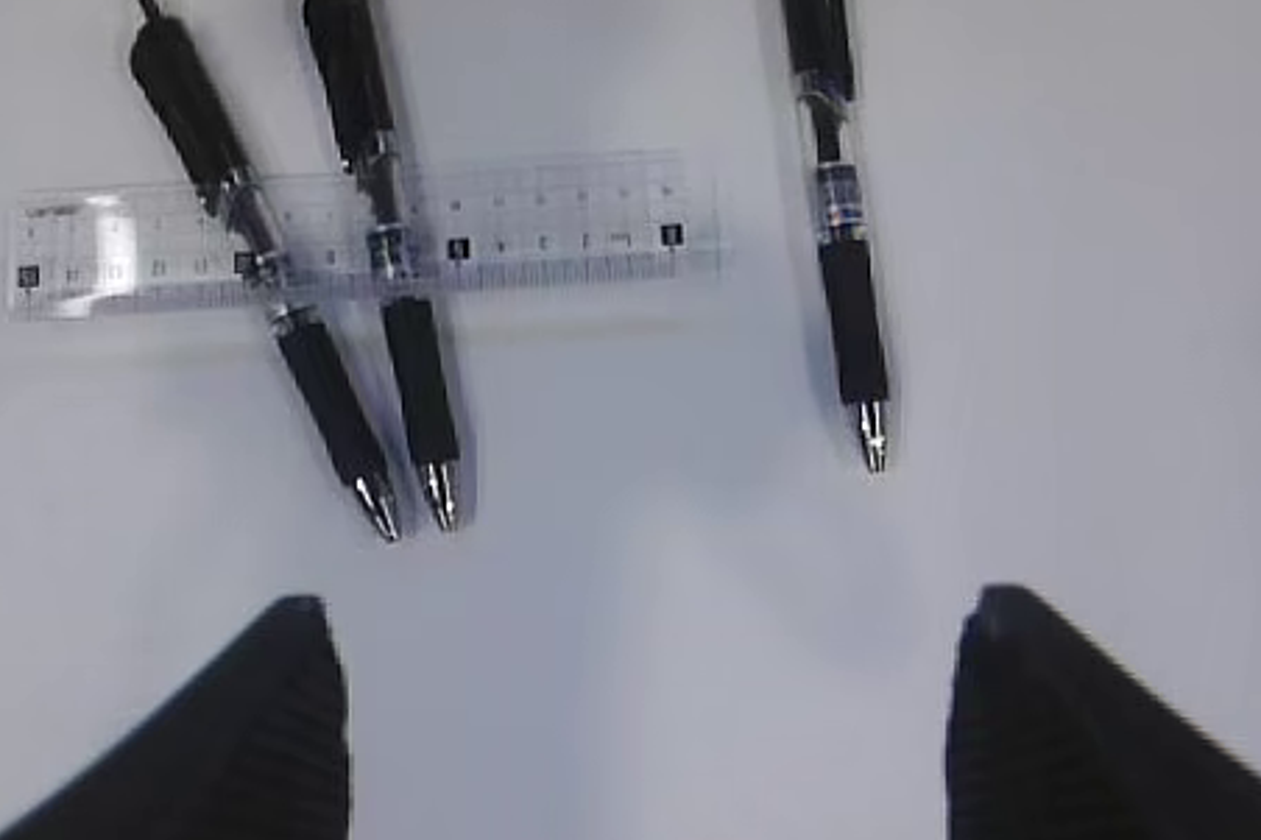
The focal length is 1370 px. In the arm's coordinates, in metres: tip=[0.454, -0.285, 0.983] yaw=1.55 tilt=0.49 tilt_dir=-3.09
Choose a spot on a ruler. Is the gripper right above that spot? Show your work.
Ruler: pixel (369, 235)
Spot straight below the gripper: (658, 509)
Error right in the image ≈ -0.067 m
Error up in the image ≈ 0.066 m
Image right, in the arm's axes = (cos(yaw), sin(yaw)) = (cos(1.55), sin(1.55)) = (0.021, 1.000)
Image up, in the arm's axes = (-sin(yaw), cos(yaw)) = (-1.000, 0.021)
Move = error right · image right + error up · image up = -0.067 · (0.021, 1.000) + 0.066 · (-1.000, 0.021) = (-0.067, -0.066) m
New position = tip + move = (0.454, -0.285) + (-0.067, -0.066) = (0.387, -0.351) m
Length of the move = √((-0.067)² + (-0.066)²) = 0.094 m
Lined up (within 0.02 m)? 0.094 ≥ 0.02, so no
